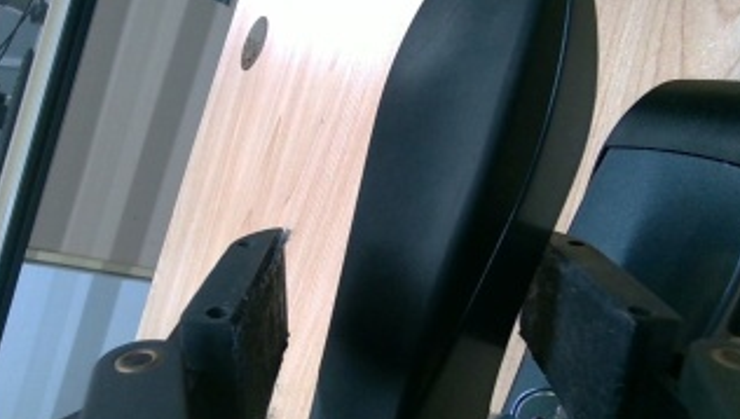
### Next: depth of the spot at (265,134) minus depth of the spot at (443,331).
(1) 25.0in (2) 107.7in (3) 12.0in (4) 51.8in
(3) 12.0in

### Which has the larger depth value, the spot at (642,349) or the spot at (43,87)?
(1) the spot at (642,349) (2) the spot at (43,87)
(2) the spot at (43,87)

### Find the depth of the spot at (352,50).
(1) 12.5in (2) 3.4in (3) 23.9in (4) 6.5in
(1) 12.5in

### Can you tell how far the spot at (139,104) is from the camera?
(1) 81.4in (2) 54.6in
(2) 54.6in

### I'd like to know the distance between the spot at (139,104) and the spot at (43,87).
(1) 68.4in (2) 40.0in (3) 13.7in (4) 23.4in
(3) 13.7in

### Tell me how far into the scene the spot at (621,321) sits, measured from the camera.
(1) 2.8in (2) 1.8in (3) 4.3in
(1) 2.8in

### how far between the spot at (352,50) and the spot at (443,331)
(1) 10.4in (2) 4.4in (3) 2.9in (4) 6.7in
(1) 10.4in

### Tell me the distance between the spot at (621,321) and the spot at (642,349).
0.2in

